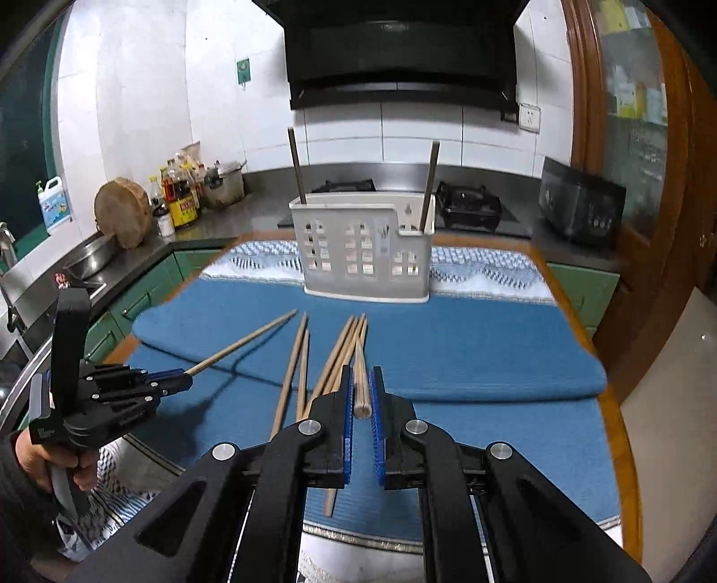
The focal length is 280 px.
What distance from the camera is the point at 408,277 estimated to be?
0.373 metres

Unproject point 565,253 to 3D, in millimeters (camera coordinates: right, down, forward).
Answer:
(566, -141, 587)

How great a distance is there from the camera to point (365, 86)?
0.810m

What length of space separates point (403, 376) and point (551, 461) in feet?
0.612

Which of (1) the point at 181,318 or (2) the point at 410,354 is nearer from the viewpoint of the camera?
(2) the point at 410,354

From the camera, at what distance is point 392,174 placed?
1036 millimetres

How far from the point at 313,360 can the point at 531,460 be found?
10.33 inches

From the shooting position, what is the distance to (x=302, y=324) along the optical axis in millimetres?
358

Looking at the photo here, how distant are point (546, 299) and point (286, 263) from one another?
475mm

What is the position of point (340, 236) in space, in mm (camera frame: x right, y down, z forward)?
(-22, -91, 353)

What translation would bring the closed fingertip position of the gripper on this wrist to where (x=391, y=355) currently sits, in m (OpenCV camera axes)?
(0.038, 0.021, 0.185)

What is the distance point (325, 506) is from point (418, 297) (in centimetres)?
29.6

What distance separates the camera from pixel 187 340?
34.2 centimetres

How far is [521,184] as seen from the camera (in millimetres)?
928

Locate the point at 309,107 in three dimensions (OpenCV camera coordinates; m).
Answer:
(-0.202, -0.833, 0.933)

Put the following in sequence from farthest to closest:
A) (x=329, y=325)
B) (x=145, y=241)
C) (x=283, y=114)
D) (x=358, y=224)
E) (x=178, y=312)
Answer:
1. (x=283, y=114)
2. (x=145, y=241)
3. (x=178, y=312)
4. (x=329, y=325)
5. (x=358, y=224)

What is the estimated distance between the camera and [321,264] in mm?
392

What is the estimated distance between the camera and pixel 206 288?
469 millimetres

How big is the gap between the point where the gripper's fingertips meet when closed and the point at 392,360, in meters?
0.184

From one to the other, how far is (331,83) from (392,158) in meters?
0.407

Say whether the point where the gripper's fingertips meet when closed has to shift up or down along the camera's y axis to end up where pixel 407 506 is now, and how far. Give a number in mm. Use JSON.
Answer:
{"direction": "down", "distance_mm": 130}

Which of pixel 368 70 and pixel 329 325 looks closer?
pixel 329 325

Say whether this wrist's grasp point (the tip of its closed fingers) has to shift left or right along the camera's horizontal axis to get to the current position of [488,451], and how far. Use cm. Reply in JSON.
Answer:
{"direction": "right", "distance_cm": 3.6}

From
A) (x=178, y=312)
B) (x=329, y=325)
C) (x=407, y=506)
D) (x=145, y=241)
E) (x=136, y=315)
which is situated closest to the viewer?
(x=407, y=506)

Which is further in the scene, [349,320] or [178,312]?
[178,312]

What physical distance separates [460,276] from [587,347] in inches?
9.53

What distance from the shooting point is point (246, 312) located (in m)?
0.398
